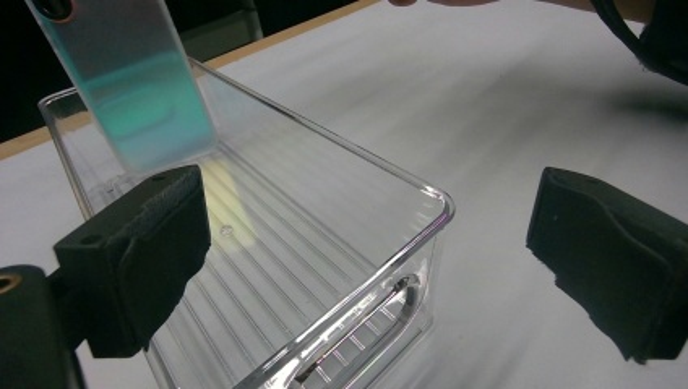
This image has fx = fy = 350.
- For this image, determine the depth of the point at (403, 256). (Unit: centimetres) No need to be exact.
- Approx. 11 centimetres
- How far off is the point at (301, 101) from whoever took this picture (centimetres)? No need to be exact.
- Approx. 35 centimetres
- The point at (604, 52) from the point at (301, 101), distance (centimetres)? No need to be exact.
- Approx. 31 centimetres
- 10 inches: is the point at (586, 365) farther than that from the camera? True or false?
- False
